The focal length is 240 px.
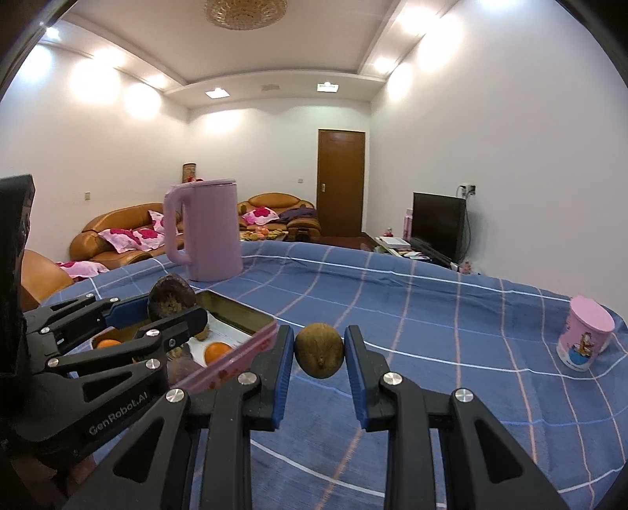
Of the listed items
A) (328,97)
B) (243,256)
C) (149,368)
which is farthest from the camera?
(328,97)

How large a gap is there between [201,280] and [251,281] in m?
0.116

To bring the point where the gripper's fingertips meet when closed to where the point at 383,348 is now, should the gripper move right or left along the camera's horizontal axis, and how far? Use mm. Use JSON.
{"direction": "right", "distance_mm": 84}

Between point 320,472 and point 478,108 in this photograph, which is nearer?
point 320,472

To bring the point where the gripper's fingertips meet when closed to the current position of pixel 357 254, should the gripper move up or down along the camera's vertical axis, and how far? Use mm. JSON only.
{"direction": "up", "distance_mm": 69}

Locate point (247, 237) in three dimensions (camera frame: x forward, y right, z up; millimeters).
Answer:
(2238, -664, 312)

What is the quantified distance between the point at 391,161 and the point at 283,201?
190.3cm

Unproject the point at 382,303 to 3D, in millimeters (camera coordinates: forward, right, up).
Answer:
(396, 111, -56)

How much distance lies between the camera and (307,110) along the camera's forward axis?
3797 mm

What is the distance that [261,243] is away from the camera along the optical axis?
1.930 feet

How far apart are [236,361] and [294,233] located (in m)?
3.215

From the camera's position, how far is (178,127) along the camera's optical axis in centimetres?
338.5

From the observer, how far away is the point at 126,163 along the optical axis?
226.0 centimetres

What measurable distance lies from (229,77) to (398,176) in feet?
9.873

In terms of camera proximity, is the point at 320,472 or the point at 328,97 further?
the point at 328,97

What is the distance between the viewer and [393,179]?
117.69 inches

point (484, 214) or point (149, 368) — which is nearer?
point (149, 368)

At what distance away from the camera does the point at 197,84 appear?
2.680m

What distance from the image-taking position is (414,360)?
0.264 metres

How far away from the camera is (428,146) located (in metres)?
1.950

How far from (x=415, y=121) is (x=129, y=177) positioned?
3.687 metres

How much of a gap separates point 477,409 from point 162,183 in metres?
4.403

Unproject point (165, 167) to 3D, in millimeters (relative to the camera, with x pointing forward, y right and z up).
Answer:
(3272, -2587, 1755)

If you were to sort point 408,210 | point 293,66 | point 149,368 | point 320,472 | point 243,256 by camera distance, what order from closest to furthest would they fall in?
point 149,368 < point 320,472 < point 243,256 < point 408,210 < point 293,66

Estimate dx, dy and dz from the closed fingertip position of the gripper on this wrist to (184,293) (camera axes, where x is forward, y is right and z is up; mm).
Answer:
(17, -91, 21)

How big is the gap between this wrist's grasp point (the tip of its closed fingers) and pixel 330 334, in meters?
0.015

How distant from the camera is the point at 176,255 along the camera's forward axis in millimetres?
431
